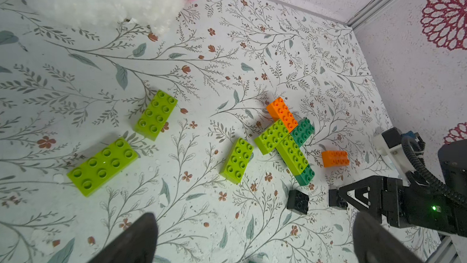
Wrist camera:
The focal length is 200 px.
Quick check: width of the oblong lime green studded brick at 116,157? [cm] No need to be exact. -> 3 cm
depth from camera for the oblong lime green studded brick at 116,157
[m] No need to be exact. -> 0.25 m
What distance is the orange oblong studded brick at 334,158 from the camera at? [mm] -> 459 mm
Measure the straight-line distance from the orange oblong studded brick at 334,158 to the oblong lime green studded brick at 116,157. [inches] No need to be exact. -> 16 in
